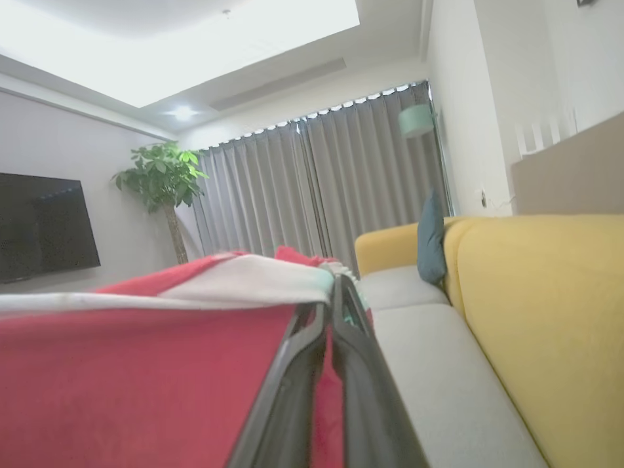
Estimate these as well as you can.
> Which is closer to the camera if you compare point <444, 331> and point <349, 106>?
point <444, 331>
> From this vantage point, how far off is point <489, 23>? [m]
1.49 m
> quick q: point <128, 126> under 2.3 m from the cam? Reply YES or NO.
NO
> Compare the depth of point <149, 59> and point <448, 197>. Which is farther?
point <448, 197>
> how far apart point <444, 331> and point <489, 23>
[m]
1.42 m
> Tell me the distance from the camera to point <351, 44>. [m]
3.10 m
